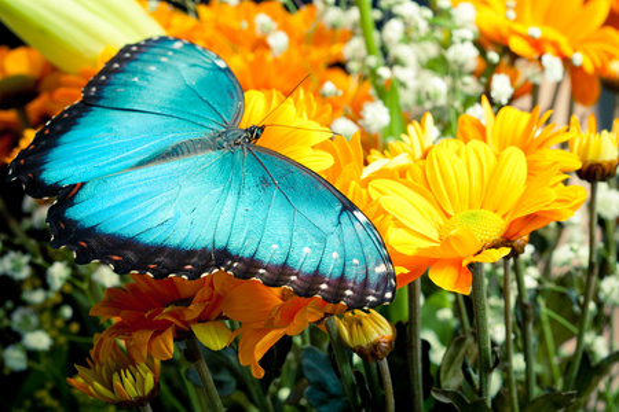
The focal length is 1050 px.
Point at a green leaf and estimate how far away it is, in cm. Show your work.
Location: (457, 360)
Edges: (444, 387), (471, 333)
Size in pixels = sqrt((471 - 444)**2 + (387 - 333)**2) = 60 px
True size ~ 1.7 cm
Depth = focal length * true size / size in pixels = 1050 * 1.7 / 60 = 29.8 cm
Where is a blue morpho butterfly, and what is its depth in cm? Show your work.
Location: (194, 186)
Edges: (54, 120), (395, 284)
Size in pixels = sqrt((395 - 54)**2 + (284 - 120)**2) = 378 px
True size ~ 9.9 cm
Depth = focal length * true size / size in pixels = 1050 * 9.9 / 378 = 27.5 cm
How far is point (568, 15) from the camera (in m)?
0.382
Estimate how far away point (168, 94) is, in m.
0.319
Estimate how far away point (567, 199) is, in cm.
24.7
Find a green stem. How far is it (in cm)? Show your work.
Location: (586, 291)
Edges: (572, 387), (594, 181)
Size in pixels = sqrt((594 - 572)**2 + (387 - 181)**2) = 207 px
True size ~ 5.9 cm
Depth = focal length * true size / size in pixels = 1050 * 5.9 / 207 = 29.9 cm
